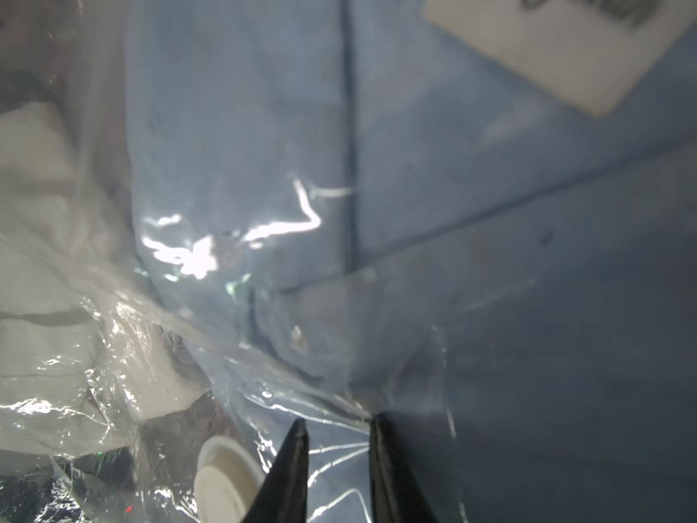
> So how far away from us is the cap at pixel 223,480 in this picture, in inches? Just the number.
5.2
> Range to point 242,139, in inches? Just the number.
2.7
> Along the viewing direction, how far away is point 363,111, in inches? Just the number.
2.3
